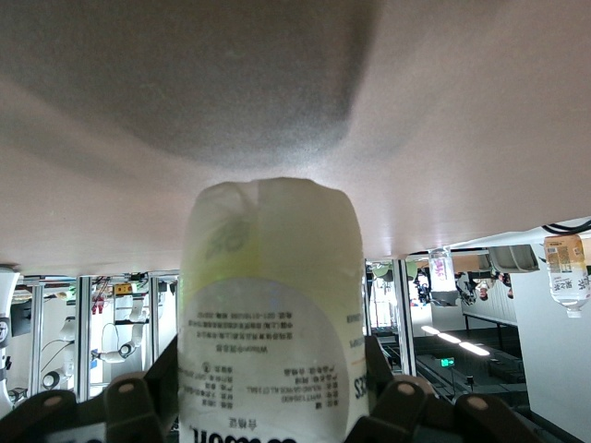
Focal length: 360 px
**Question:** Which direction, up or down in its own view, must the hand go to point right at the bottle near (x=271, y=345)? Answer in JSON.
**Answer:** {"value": "up"}

